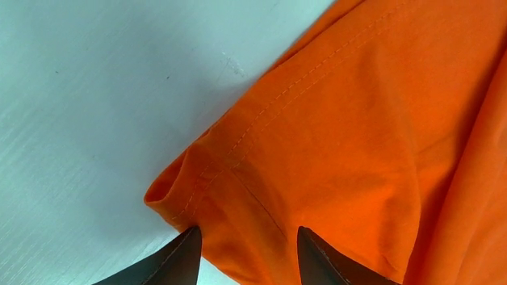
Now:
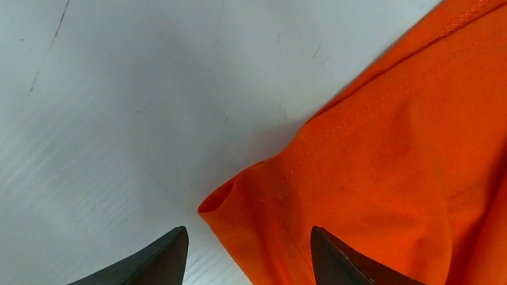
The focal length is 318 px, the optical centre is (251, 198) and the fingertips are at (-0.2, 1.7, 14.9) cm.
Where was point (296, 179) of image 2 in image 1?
[254, 143]
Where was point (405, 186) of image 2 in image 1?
[372, 142]
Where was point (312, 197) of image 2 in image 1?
[273, 160]
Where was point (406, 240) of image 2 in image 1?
[374, 200]
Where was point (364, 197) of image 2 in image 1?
[329, 157]
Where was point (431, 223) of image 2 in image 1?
[399, 181]
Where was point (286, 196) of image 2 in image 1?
[244, 162]
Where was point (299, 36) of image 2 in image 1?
out of view
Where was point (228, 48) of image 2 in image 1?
out of view
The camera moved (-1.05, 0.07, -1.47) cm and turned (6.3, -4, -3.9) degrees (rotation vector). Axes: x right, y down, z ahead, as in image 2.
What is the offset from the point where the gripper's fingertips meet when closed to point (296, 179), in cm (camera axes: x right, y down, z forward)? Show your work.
Match in image 1: (254, 143)
Lens distortion: small
Corrected for the turn = (254, 143) rotated by (-6.3, 4, 3.9) degrees = (279, 179)
Shift in x = 279 - 296 = -17 px
Pixels from centre = 279 - 251 = 28 px
Depth = (focal length × move right - pixels from centre × move ahead) / shift = (318 × (-1.05) - 28 × (-1.47)) / (-17) = (-333.9 - (-41.16)) / (-17) = -292.74 / (-17) = 17.2 cm
Right of the camera = (x - centre x) × depth / focal length = (296 - 251) × 17.2 / 318 = 2.4 cm
Down from the camera = (y - centre y) × depth / focal length = (179 - 198) × 17.2 / 318 = -1.0 cm
Offset = (right, down, depth) - fingertips = (2.4, -1.0, 17.2) - (-0.2, 1.7, 14.9) = (2.6, -2.7, 2.3) cm
Between the fingers? no
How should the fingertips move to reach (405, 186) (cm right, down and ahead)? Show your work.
Match in image 1: (372, 142)
Lens distortion: small
Corrected for the turn = (372, 142) rotated by (-6.3, 4, 3.9) degrees = (399, 186)
Shift in x = 399 - 405 = -6 px, too small to triangulate
Depth ≈ 17.8 cm
Right of the camera = (x - centre x) × depth / focal length = (405 - 251) × 17.8 / 318 = 8.6 cm
Down from the camera = (y - centre y) × depth / focal length = (186 - 198) × 17.8 / 318 = -0.7 cm
Offset = (right, down, depth) - fingertips = (8.6, -0.7, 17.8) - (-0.2, 1.7, 14.9) = (8.8, -2.4, 2.9) cm
Between the fingers? no
